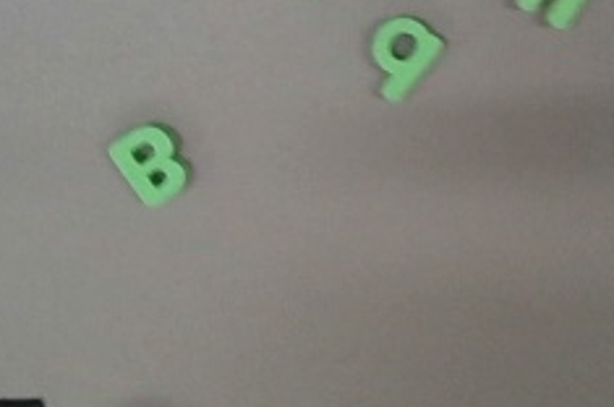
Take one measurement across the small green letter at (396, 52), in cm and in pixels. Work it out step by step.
Real span: about 2.6 cm
Edges: (374, 33), (423, 76)
Span in the image = sqrt((423 - 374)^2 + (76 - 33)^2) = 65 px
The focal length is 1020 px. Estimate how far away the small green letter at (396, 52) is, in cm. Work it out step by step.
Distance = focal length * real span / span in the image = 1020 * 2.6 / 65 = 40.8 cm
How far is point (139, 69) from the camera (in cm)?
41.4
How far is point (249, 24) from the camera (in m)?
0.412
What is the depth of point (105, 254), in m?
0.430
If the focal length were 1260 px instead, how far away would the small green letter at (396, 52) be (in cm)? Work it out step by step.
Distance = focal length * real span / span in the image = 1260 * 2.6 / 65 = 50.4 cm
